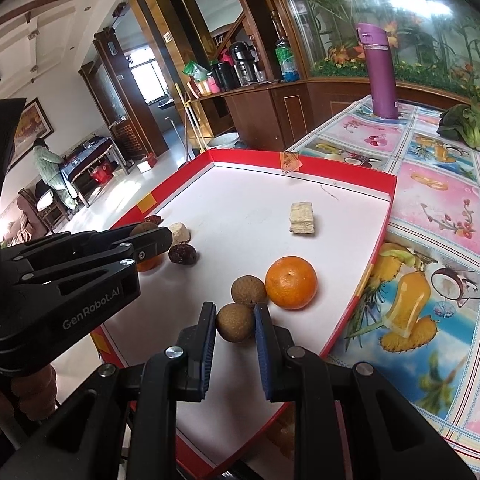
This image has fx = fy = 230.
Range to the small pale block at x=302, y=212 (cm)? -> 16.8
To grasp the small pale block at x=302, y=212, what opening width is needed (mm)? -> 18
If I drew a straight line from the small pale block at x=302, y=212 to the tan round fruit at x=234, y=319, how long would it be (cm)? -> 10.0
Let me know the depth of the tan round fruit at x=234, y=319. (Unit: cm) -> 11.0
